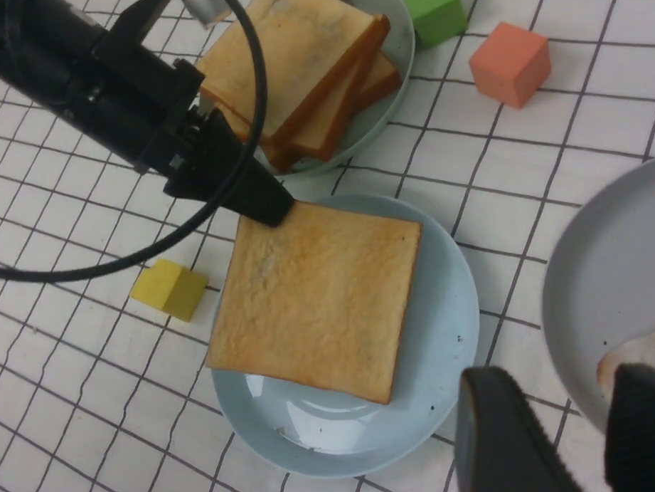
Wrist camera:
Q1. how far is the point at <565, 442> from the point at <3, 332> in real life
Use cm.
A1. ~46.7 centimeters

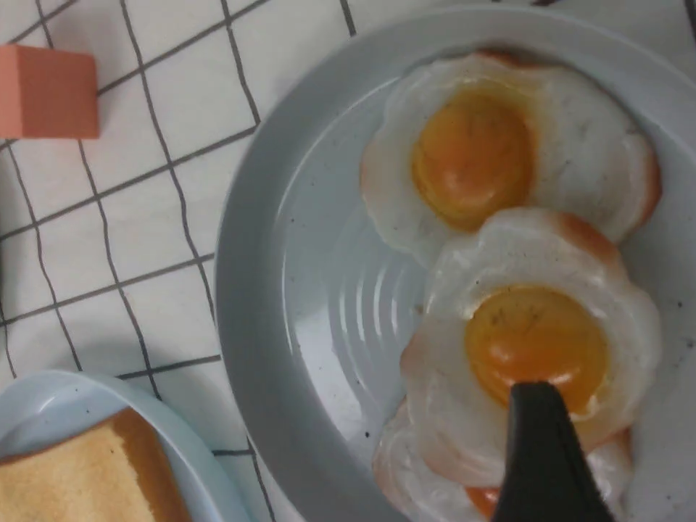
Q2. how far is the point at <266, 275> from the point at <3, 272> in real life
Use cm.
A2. ~17.2 centimeters

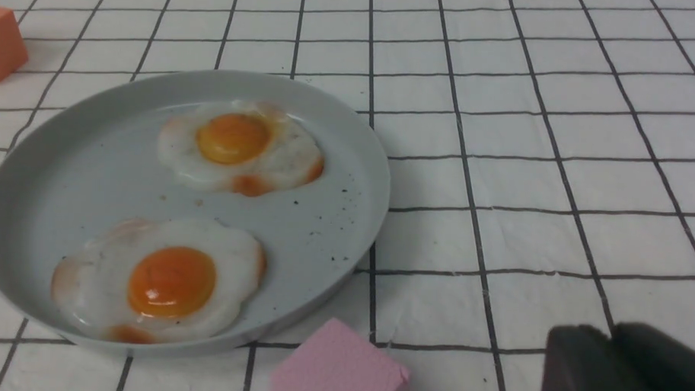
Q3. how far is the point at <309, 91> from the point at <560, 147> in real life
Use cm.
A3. ~13.5 centimeters

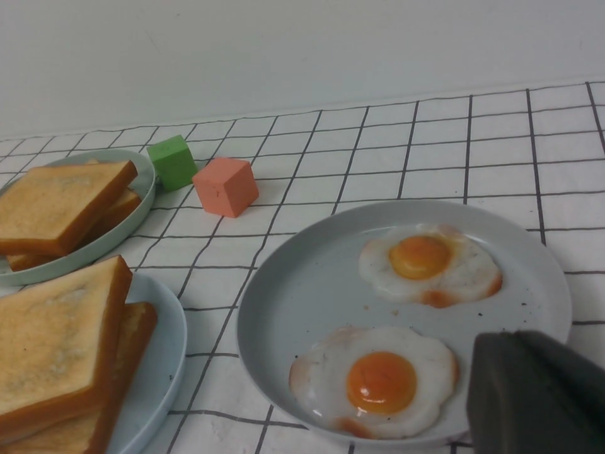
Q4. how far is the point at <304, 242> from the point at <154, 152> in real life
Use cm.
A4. ~20.1 centimeters

